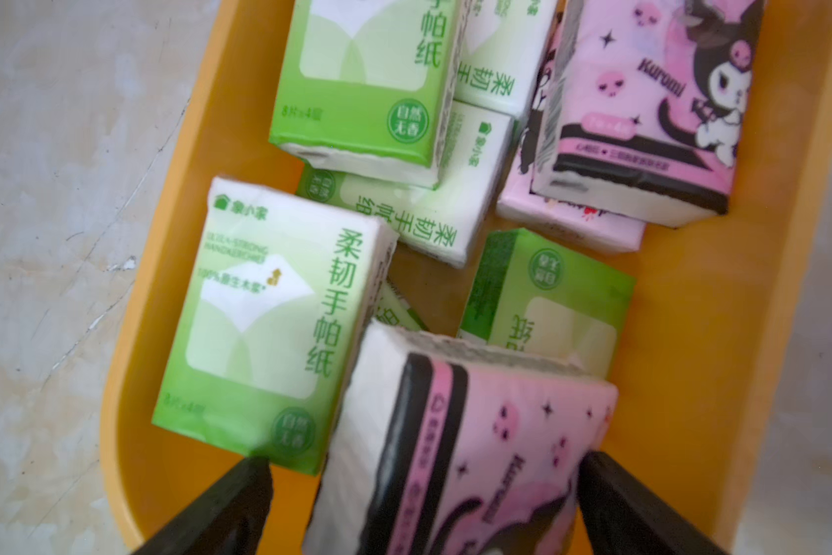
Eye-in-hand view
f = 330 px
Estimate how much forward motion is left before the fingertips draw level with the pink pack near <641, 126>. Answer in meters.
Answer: 0.04 m.
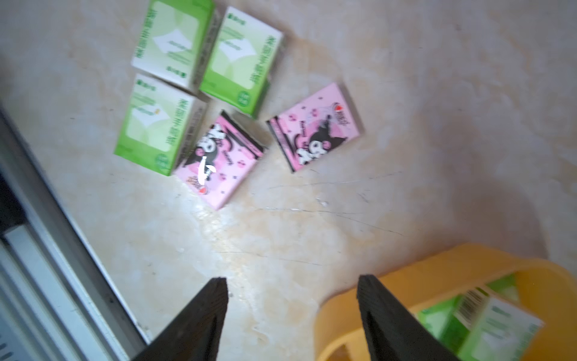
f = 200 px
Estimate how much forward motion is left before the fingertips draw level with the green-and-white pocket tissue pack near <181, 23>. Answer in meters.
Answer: 0.15 m.
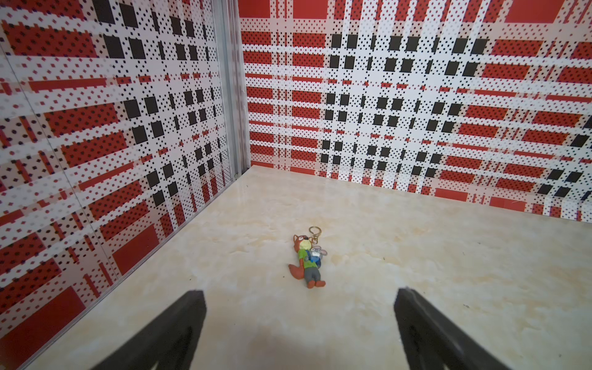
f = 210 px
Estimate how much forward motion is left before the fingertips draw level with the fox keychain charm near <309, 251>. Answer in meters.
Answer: 0.15 m.
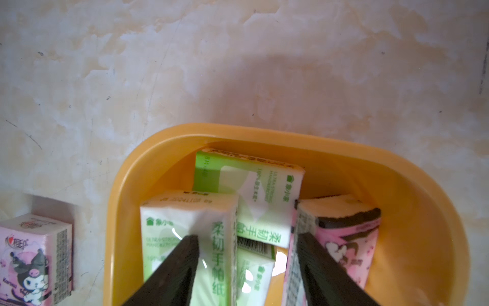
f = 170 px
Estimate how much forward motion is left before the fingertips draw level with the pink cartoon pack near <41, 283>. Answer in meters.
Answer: 0.02 m.
